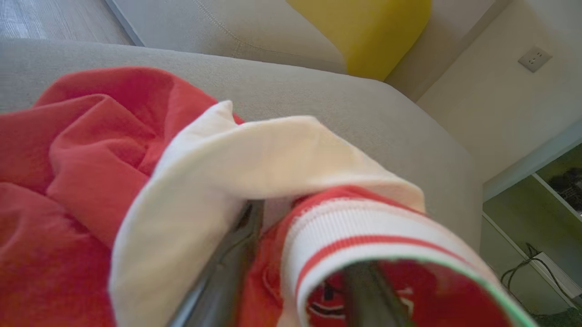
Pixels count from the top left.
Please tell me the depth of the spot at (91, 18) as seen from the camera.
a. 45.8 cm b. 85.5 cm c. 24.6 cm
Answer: b.
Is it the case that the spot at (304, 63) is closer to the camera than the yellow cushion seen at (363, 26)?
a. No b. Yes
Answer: b.
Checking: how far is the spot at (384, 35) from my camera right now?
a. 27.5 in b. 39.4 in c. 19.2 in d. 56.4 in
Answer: a.
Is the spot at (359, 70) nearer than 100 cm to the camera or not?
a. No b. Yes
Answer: b.
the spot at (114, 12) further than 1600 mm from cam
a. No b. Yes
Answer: a.
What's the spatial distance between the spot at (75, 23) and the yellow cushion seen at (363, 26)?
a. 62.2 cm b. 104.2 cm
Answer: b.
